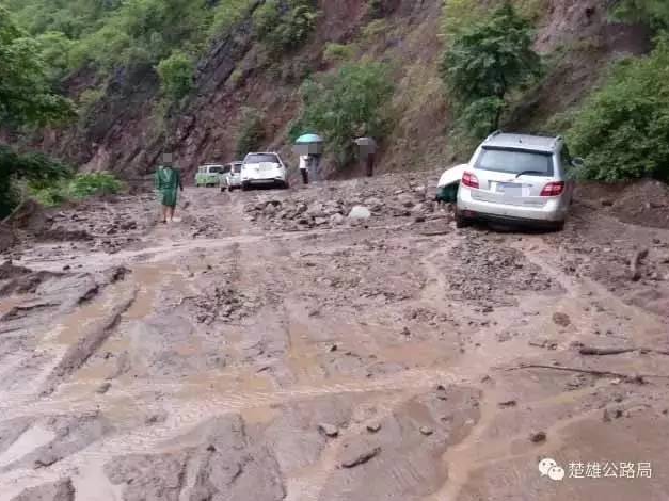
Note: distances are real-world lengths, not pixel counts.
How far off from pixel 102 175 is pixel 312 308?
2593 centimetres

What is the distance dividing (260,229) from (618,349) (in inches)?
337

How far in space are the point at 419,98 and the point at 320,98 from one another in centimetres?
442

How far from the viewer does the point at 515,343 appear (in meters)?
7.44

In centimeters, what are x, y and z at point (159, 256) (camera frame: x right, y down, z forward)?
(-271, 9, 1218)

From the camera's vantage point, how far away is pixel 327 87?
31.8 m

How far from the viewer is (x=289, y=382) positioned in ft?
21.4

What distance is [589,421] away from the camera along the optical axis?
5599mm

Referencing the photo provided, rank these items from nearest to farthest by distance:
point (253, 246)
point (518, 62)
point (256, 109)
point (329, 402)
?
point (329, 402) → point (253, 246) → point (518, 62) → point (256, 109)

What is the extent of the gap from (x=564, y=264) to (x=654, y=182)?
14.3 feet

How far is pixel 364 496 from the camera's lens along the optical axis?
462 centimetres

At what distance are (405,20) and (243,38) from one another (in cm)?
1247

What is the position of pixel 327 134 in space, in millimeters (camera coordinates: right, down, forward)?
(-289, -4487, 30453)

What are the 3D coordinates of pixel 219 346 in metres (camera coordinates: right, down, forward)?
(-1.09, 0.91, 7.43)

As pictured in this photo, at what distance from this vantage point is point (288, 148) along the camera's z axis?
36780 millimetres

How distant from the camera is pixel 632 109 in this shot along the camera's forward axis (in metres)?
14.1

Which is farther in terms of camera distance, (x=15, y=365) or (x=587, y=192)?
(x=587, y=192)

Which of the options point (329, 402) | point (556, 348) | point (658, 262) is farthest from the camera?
point (658, 262)

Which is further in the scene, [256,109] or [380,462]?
[256,109]

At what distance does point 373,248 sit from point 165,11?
1856 inches

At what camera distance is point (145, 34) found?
5424cm

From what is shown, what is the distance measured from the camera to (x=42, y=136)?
5561cm

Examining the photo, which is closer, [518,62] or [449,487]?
[449,487]
